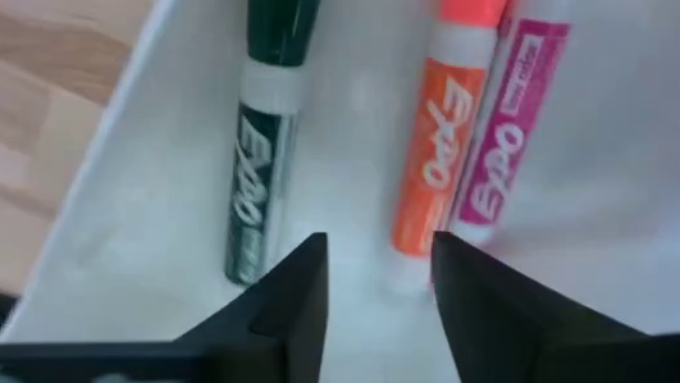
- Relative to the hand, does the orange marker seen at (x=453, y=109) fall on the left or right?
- Right.
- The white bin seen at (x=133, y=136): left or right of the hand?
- Left.
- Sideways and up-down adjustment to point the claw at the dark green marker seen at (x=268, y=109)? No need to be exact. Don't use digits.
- Left: three centimetres, up: three centimetres.
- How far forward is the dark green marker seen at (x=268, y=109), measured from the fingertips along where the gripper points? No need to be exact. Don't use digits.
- Two centimetres.
